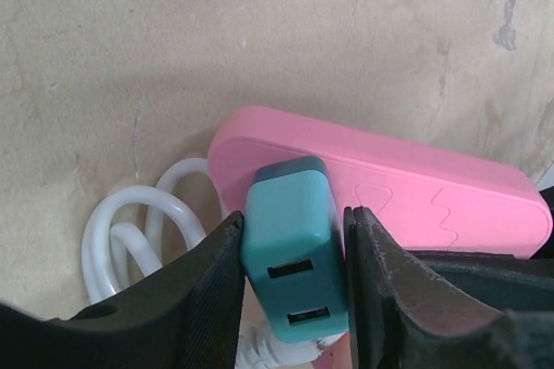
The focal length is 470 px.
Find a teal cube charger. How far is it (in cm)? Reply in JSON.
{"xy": [292, 258], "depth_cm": 12.6}
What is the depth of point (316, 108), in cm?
25.3
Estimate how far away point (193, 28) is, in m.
0.204
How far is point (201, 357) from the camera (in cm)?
8.4
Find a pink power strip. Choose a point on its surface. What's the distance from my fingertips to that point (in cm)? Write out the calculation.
Where the fingertips would meet: at (304, 215), depth ≈ 14.8 cm
Pink power strip: at (454, 201), depth ≈ 17.3 cm
Ahead = object depth - fingertip depth = 17.3 - 14.8 = 2.5 cm
Right of the fingertips ≈ 5.5 cm
Down from the fingertips ≈ -0.1 cm
Total distance = sqrt(ahead^2 + right^2 + down^2) = sqrt(2.5^2 + 5.5^2 + (-0.1)^2) = 6.0 cm
